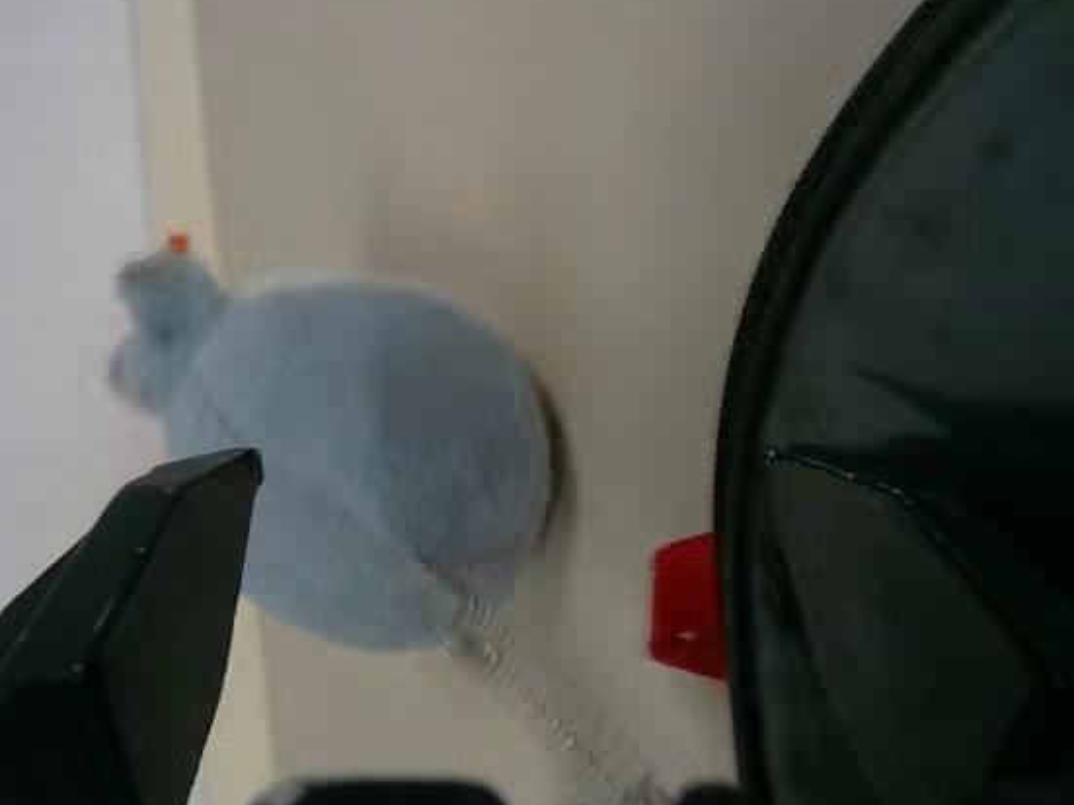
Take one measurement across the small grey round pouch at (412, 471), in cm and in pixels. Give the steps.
Real size ≈ 7.4 cm
Edge pixels: (165, 435), (550, 492)
Size in the image = √((550 − 165)² + (492 − 435)²) = 389 px
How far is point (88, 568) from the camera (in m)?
0.067
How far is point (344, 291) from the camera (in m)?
0.137
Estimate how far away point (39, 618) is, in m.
0.063
